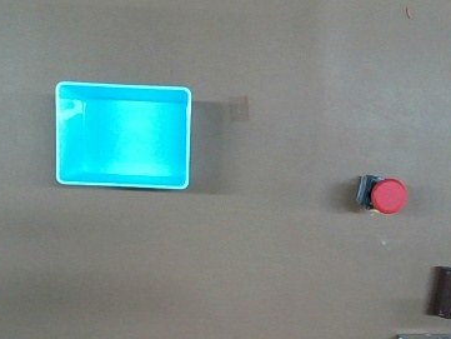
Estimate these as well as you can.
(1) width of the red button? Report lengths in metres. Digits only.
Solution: 0.038
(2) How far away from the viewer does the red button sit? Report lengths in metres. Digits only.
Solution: 0.523
